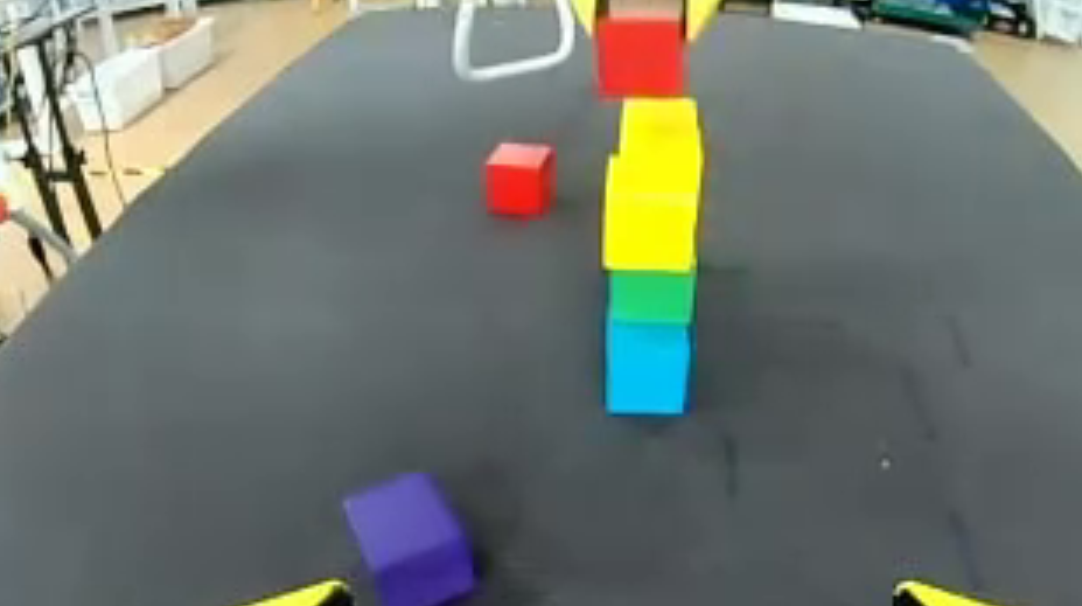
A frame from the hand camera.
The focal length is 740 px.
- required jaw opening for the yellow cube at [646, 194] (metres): 0.029
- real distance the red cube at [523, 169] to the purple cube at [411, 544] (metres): 0.236
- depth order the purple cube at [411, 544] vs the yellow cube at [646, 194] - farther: yellow cube
